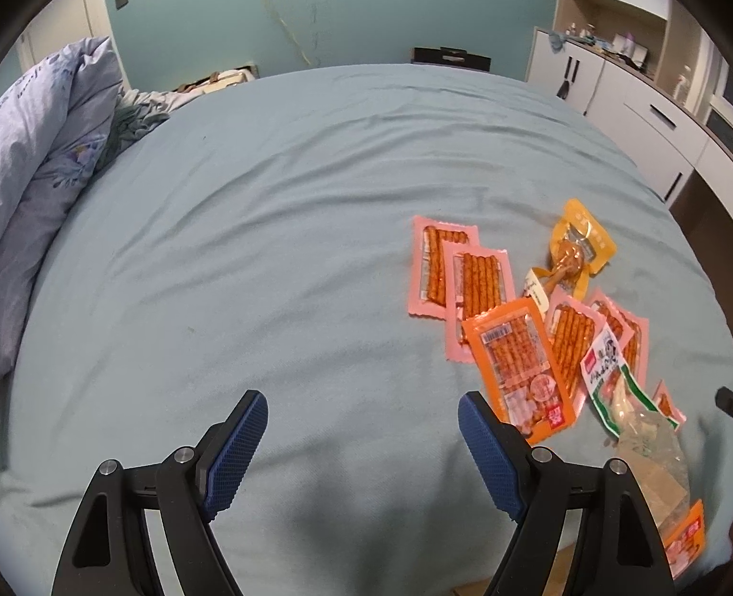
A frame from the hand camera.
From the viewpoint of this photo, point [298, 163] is 35.2 centimetres away.
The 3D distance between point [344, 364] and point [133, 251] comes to 31.0 centimetres.
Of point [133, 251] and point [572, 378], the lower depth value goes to point [572, 378].
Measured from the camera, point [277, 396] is 19.9 centimetres away.
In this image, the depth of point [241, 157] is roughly 37.4 centimetres.
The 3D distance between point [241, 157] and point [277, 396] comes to 35.3 centimetres.
